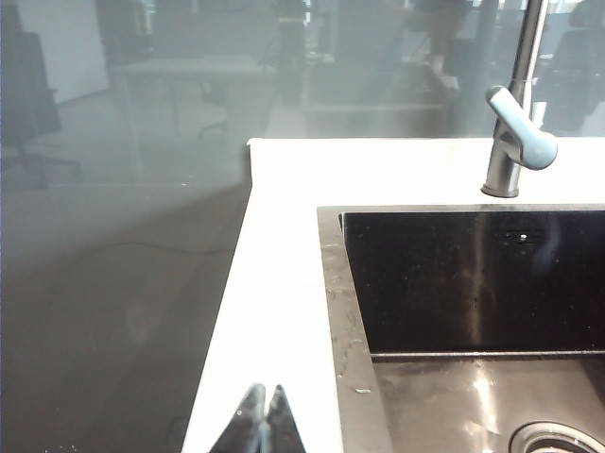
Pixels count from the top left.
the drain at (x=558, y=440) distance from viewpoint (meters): 0.453
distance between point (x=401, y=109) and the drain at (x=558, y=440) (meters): 0.435
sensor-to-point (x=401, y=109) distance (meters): 0.592
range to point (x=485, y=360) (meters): 0.567
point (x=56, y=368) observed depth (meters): 0.755
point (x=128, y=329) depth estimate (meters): 0.727
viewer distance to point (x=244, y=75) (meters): 0.567
